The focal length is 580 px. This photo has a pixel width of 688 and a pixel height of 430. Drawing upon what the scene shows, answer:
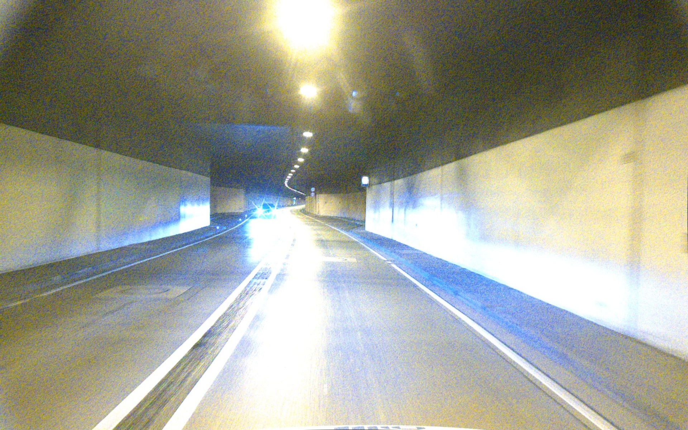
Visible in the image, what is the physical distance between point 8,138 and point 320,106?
1162cm

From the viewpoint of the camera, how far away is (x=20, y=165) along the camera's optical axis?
11.5 metres

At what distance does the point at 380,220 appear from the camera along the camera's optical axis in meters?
31.1

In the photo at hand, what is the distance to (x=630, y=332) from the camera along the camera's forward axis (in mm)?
6680

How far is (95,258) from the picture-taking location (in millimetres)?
14107

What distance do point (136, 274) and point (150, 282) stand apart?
1510 mm

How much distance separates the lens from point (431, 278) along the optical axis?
12705mm

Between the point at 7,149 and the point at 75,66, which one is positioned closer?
the point at 7,149

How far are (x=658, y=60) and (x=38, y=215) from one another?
11815 mm

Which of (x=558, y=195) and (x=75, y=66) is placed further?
(x=75, y=66)

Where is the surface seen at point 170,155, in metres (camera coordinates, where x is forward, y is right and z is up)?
(23.67, -7.34, 2.18)

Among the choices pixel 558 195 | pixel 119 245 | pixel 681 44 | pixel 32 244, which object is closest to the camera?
pixel 681 44

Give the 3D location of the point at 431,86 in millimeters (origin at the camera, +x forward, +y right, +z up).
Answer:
(17043, 2400, 3504)

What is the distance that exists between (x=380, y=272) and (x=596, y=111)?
698cm

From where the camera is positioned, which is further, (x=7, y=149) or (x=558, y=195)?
(x=7, y=149)

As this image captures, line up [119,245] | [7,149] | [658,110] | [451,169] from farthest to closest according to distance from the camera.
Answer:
[119,245], [451,169], [7,149], [658,110]

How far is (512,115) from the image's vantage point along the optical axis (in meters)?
11.0

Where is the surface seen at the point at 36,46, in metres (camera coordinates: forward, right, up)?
(12.13, -6.57, 3.29)

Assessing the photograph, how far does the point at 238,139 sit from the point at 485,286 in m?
25.3

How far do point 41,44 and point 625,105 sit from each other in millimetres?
11433

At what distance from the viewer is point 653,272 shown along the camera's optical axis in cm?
641

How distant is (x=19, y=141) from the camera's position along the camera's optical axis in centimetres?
1157

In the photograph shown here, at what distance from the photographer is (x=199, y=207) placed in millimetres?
30917
